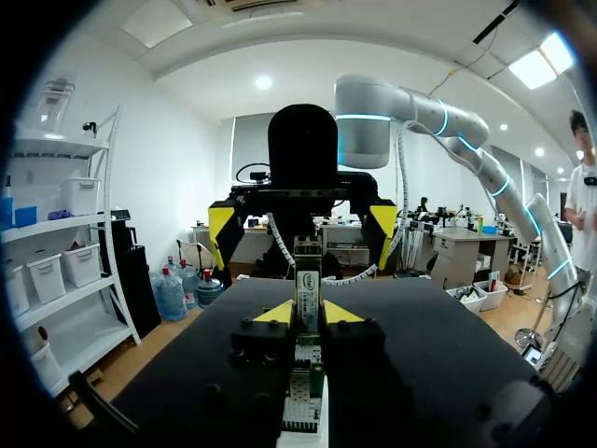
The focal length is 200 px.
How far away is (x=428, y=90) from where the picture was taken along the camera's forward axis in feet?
5.489

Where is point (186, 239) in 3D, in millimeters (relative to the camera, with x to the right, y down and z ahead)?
(-1654, 154, 2306)

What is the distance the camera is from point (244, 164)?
117.86 inches

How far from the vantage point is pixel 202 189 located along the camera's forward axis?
268.1 cm

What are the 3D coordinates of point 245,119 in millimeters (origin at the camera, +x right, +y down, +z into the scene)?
(-1065, -1866, 2899)

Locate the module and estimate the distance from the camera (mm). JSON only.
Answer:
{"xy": [308, 274], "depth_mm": 102}

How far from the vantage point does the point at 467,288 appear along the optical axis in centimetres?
142.7

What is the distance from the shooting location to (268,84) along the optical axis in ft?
6.453

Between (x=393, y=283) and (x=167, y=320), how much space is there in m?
1.843

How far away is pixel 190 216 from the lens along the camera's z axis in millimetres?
2408

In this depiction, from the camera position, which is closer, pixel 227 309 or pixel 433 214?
pixel 227 309

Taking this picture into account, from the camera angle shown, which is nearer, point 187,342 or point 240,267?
point 187,342

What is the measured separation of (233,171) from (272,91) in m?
1.472

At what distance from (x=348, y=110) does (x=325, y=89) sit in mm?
2479

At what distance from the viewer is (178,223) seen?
2.154 metres

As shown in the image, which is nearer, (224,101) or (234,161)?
(224,101)

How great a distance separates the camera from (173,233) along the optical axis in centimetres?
204.4

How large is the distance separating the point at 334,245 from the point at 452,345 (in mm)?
2442
